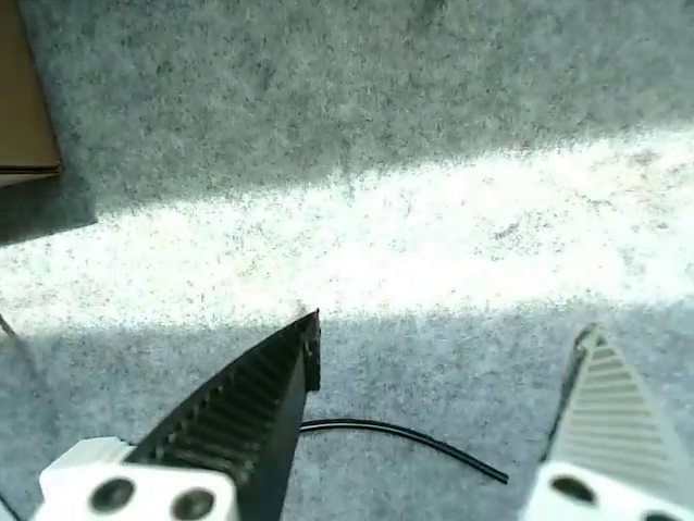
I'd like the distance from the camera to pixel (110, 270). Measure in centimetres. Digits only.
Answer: 20.1
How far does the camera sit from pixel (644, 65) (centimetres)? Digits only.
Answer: 16.6
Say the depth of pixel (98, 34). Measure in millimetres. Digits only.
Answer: 185
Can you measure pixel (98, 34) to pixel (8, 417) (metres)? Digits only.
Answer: 0.170
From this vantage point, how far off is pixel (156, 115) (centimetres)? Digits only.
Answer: 18.8
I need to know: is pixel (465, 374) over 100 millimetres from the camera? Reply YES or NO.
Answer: YES
